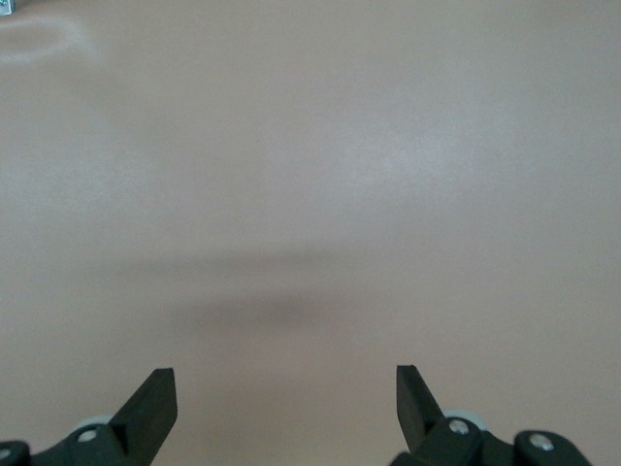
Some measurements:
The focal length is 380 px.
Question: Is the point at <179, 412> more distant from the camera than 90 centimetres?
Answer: No.

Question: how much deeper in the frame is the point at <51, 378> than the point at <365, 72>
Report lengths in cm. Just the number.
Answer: 10.5

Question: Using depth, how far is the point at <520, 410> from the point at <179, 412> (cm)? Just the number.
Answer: 59.5

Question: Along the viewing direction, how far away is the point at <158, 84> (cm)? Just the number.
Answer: 62.7

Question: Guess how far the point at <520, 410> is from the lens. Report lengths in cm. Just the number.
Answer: 62.0

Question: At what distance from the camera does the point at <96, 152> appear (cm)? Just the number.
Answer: 64.9

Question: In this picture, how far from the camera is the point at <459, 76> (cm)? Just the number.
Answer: 58.1

